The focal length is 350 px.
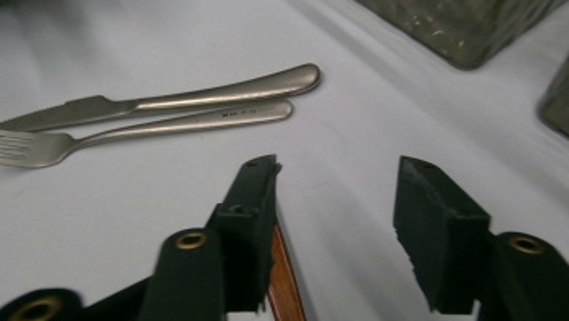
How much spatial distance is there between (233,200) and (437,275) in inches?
1.81

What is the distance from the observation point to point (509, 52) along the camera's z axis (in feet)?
0.585

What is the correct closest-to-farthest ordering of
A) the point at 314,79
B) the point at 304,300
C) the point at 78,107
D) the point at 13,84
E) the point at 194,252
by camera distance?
the point at 194,252 → the point at 304,300 → the point at 314,79 → the point at 78,107 → the point at 13,84

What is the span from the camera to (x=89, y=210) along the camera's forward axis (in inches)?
7.37

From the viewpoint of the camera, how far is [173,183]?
0.184m

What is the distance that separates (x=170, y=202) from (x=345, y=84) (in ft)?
0.363

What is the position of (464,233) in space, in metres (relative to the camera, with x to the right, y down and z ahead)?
(0.036, 0.014, 0.068)

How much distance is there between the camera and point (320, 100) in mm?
190

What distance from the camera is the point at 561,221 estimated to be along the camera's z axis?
5.25 inches

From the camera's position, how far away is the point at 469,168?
15.3 centimetres

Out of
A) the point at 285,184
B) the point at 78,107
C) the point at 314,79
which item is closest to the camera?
the point at 285,184

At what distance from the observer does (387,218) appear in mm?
150

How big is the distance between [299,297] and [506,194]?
9.7 cm

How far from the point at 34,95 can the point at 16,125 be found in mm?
27

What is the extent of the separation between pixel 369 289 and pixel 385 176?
0.166ft

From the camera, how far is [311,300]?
0.141 metres

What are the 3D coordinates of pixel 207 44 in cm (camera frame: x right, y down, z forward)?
(-5.0, -7.7, 23.4)

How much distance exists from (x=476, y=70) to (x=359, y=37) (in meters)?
0.068

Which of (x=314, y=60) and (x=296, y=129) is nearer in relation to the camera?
(x=296, y=129)

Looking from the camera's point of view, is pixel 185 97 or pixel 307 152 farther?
pixel 185 97

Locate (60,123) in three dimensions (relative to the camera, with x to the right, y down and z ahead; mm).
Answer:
(-136, -23, 220)

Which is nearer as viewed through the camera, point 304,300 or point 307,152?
point 304,300

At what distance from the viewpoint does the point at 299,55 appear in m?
0.210
